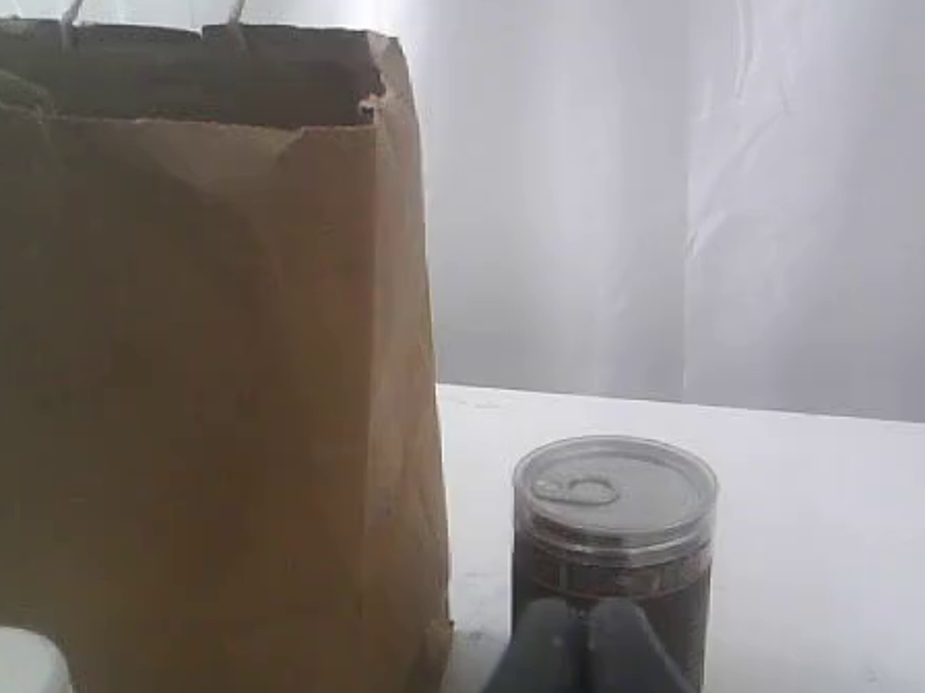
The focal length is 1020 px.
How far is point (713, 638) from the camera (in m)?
0.491
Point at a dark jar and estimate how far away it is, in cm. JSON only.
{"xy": [612, 547], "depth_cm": 34.3}
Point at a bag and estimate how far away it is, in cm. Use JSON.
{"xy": [155, 415], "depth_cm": 26.5}
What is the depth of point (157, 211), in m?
0.237
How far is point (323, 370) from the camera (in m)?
0.271
